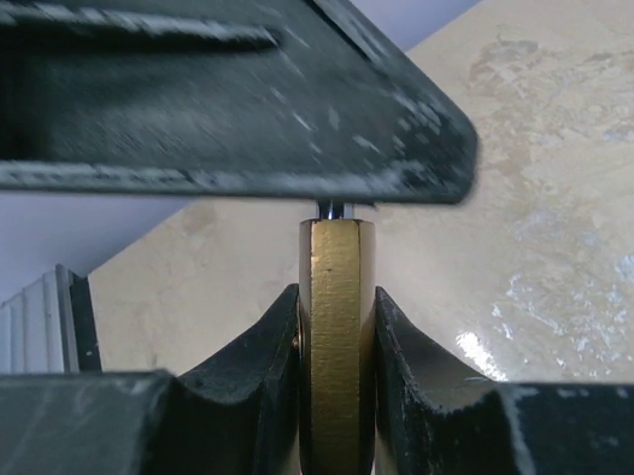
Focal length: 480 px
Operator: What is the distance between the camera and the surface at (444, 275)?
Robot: 371 millimetres
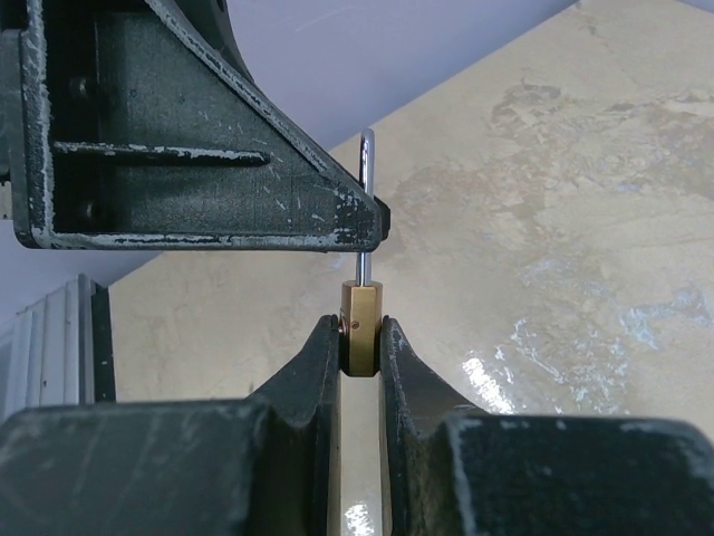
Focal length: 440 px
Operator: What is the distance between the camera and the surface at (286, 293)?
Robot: 423 millimetres
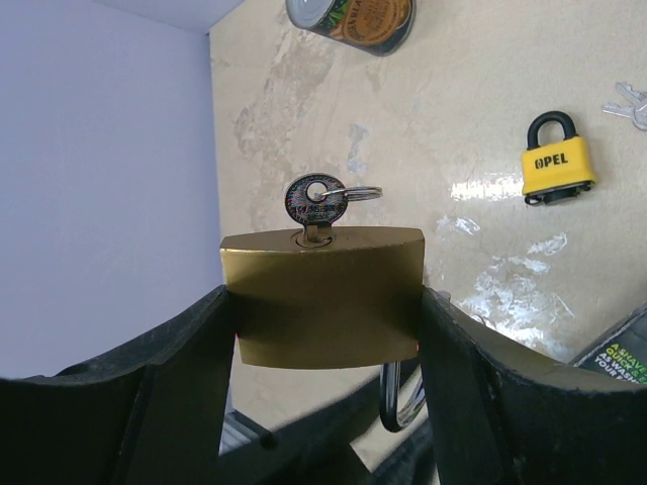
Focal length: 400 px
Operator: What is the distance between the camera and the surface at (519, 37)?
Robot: 327 millimetres
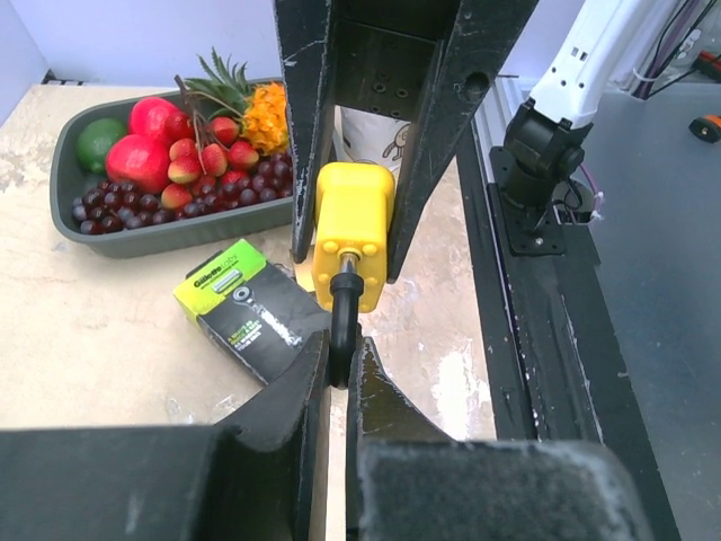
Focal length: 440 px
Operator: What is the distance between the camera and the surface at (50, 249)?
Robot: 548 millimetres
